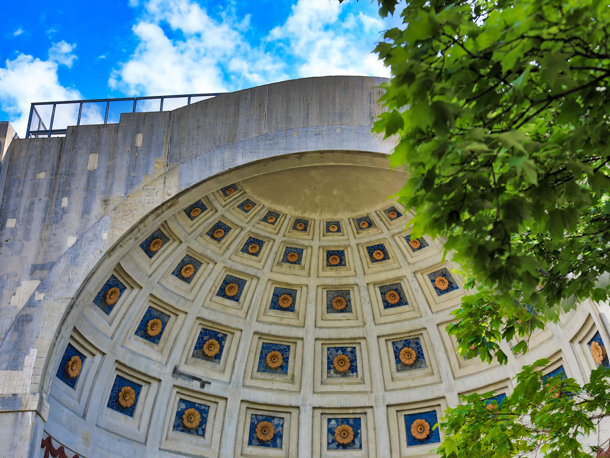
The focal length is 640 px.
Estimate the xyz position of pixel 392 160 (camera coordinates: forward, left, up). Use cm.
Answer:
(407, -56, 44)

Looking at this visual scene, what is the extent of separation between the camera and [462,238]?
419 centimetres

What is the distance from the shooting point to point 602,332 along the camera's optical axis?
11.0 meters

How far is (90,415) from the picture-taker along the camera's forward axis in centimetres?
1230

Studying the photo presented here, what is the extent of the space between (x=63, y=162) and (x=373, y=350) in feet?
26.4

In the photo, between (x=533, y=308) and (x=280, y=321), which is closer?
(x=533, y=308)

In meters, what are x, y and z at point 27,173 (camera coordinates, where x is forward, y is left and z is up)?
(12.42, 5.45, 1.09)

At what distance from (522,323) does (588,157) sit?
281cm

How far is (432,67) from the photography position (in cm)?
392

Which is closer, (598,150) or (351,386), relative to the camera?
(598,150)

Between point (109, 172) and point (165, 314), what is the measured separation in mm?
3477

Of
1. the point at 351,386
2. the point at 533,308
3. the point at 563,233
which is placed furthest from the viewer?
the point at 351,386

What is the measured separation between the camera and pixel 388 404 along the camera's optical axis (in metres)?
14.7

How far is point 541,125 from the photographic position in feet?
14.8

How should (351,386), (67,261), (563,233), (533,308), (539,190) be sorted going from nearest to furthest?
(539,190) → (563,233) → (533,308) → (67,261) → (351,386)

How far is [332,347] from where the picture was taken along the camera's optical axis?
50.4 ft

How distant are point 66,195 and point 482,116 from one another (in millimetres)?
9952

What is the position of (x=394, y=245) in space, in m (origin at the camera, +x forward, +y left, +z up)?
(14.64, -2.05, -0.39)

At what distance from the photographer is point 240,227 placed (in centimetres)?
1417

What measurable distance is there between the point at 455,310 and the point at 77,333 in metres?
7.55

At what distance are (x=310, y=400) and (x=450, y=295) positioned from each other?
4058mm

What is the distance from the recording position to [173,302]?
45.6 ft

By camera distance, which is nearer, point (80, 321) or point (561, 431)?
point (561, 431)
